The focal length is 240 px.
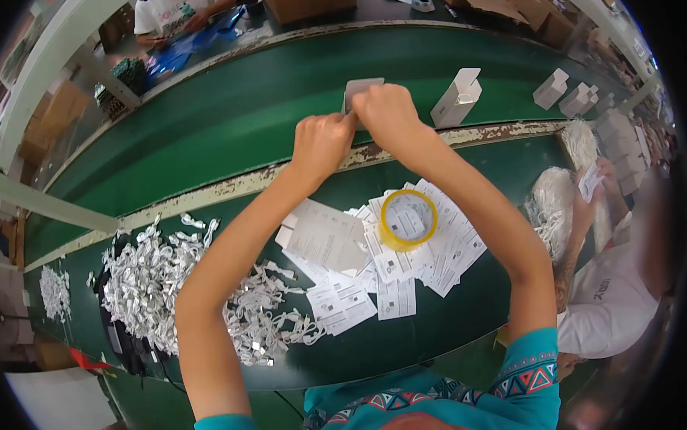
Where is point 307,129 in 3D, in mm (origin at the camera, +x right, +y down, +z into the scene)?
(-51, -124, 324)

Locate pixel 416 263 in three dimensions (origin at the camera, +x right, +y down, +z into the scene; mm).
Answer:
(126, 83, 387)

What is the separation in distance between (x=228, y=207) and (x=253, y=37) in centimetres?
53.9

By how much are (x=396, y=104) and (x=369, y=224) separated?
209 millimetres

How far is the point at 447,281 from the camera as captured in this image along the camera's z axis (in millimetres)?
393

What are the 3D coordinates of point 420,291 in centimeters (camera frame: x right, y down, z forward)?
(14.1, 13.9, 39.8)

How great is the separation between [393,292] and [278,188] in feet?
0.870

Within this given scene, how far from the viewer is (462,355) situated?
99.0cm

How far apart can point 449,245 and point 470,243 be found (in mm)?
49

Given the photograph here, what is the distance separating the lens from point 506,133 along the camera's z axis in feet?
1.484

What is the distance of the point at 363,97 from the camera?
0.288 m

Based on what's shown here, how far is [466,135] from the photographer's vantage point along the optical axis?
0.453m

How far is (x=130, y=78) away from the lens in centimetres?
41.5

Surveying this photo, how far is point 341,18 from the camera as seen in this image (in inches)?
22.23

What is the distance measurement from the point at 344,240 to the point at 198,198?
1.035ft

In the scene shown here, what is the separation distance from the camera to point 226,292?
263 mm

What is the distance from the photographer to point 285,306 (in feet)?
1.284

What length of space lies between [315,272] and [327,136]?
0.756 feet
